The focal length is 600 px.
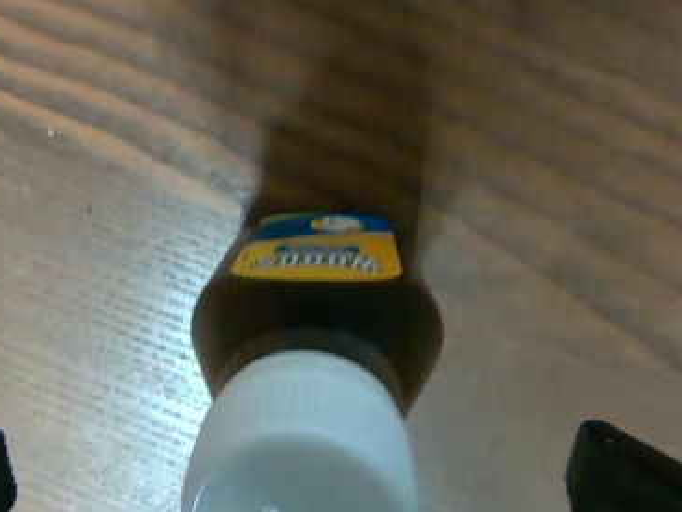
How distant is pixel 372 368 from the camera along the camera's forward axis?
0.303ft

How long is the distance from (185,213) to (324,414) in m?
0.12

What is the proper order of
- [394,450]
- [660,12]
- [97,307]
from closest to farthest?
1. [394,450]
2. [660,12]
3. [97,307]

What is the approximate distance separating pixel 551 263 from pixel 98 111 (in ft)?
0.46

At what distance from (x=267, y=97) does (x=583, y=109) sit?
0.284 feet

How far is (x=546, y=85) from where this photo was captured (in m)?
0.17

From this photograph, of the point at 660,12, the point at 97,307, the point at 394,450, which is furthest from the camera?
the point at 97,307

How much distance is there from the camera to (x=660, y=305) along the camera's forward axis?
186 mm

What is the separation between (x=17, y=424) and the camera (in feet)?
0.65

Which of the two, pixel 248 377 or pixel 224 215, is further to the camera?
pixel 224 215

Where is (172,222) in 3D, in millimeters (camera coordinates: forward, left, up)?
(178, 51, 10)

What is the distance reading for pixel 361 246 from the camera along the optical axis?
13.9cm

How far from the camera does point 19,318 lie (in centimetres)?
18.6

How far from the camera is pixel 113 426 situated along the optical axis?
19.7 cm

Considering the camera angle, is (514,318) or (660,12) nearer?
(660,12)

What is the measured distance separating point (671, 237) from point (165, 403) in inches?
6.36

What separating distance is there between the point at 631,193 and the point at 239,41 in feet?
0.39

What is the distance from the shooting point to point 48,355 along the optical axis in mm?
190

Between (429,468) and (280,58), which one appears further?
(429,468)

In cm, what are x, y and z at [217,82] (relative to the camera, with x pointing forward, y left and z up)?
(16.6, 3.5, 4.9)

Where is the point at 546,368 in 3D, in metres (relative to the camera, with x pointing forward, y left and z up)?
(0.192, -0.062, -0.034)

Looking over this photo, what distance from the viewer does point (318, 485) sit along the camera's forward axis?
74mm
